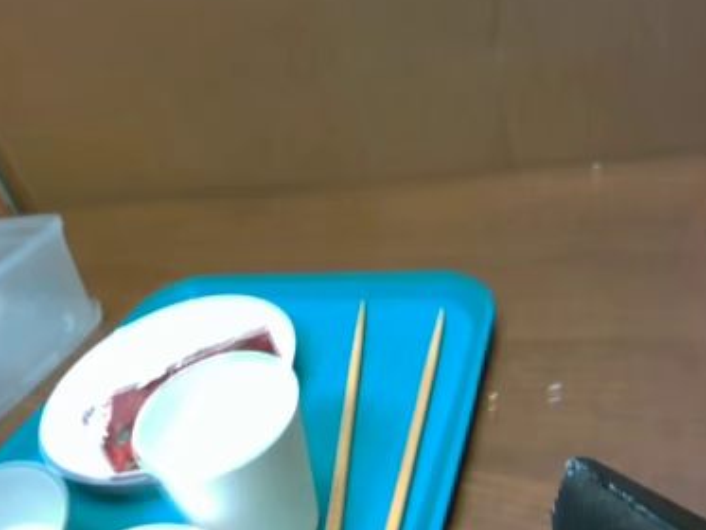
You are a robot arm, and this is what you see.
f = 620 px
which one is more distant the plate at (180, 335) or pixel (114, 33)
Answer in JSON.
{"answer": "pixel (114, 33)"}

Distance of pixel (252, 508) from the lens in mm? Answer in JSON.
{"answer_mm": 256}

What's the range from the camera to pixel (705, 159) in mm? Answer in JSON.
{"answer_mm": 551}

Which is closer to where the photo was taken from, the cup at (226, 447) or the chopsticks at (347, 421)? Answer in JSON.
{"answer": "cup"}

Find the distance between pixel (50, 248) and the camera. Report lengths in mm. Answer in JSON.
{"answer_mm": 492}

I need to know if pixel (281, 343) is closer than 500 millimetres to the camera. Answer in JSON.
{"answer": true}

